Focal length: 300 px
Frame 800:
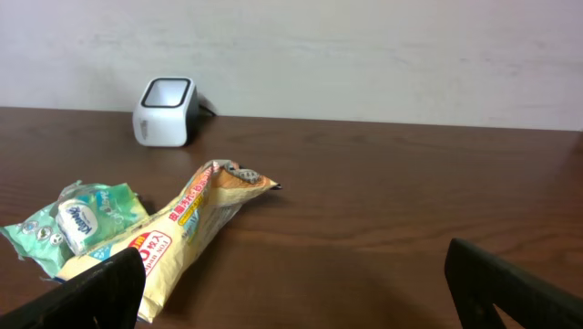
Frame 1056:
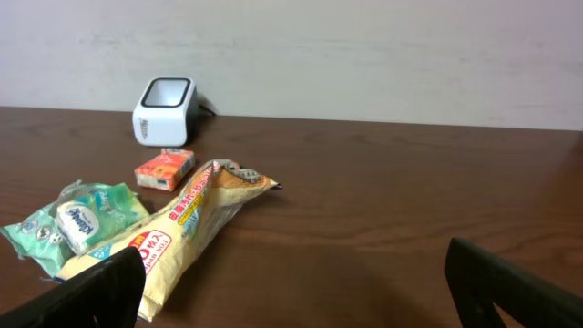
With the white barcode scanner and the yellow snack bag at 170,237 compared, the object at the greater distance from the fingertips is the white barcode scanner.
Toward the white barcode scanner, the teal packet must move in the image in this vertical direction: up.
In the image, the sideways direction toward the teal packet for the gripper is left.
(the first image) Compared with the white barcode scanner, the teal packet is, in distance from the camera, closer.
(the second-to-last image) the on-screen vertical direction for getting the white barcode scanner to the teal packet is down
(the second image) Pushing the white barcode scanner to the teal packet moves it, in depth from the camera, closer
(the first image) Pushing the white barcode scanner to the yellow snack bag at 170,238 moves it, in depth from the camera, closer
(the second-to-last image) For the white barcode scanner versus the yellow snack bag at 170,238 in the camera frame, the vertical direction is up.
